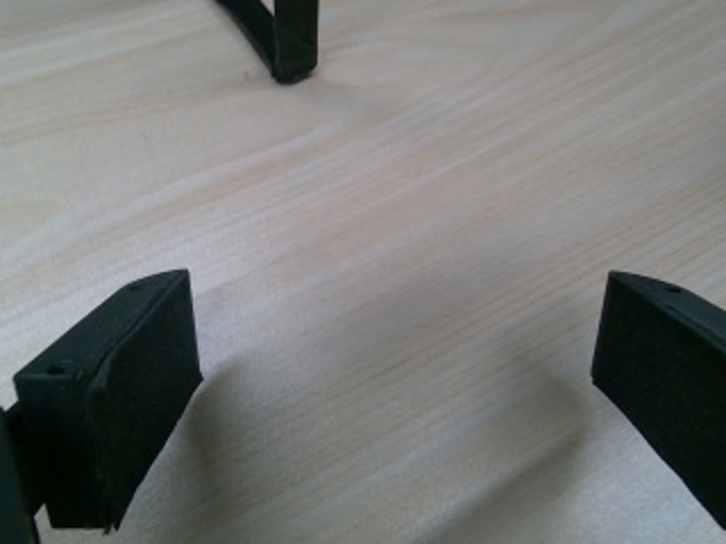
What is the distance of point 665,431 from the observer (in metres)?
0.078

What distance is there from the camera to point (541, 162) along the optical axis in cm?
15.1

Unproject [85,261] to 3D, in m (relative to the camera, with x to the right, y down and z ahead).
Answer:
(-0.071, -0.003, 0.124)

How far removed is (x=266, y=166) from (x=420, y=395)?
0.079m

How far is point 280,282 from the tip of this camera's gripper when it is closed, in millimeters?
31

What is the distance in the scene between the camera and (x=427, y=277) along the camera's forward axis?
12.7 cm

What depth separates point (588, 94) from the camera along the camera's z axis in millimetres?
170

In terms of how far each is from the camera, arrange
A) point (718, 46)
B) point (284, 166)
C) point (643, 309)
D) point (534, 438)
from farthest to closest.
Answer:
point (718, 46) → point (284, 166) → point (534, 438) → point (643, 309)

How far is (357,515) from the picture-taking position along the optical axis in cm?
9.7

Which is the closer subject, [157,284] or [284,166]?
[157,284]

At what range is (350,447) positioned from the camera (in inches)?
4.10

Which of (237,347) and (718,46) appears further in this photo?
(718,46)

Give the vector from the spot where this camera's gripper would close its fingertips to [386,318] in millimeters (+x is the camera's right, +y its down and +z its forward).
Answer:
(-2, 4, 7)

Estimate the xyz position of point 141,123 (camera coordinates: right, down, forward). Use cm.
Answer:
(-6.8, -4.6, 15.1)

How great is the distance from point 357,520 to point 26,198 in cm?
12.1

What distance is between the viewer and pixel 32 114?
15.1cm

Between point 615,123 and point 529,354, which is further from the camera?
point 615,123

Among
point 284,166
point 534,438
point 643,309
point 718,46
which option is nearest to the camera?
point 643,309

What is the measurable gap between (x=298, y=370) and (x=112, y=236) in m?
0.062

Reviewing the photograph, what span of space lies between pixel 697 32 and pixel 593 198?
108 millimetres

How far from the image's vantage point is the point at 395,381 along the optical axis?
4.42 inches

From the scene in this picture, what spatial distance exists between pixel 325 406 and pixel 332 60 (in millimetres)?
121

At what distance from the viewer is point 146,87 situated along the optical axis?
6.28 inches

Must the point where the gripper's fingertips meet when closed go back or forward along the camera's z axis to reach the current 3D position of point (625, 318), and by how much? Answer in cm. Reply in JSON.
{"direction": "back", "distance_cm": 2.7}

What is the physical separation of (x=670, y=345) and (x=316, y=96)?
12.6 cm

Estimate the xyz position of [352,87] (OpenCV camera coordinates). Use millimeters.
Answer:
(-3, -62, 164)

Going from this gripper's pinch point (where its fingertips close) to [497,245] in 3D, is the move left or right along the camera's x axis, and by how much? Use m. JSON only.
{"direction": "right", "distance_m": 0.029}
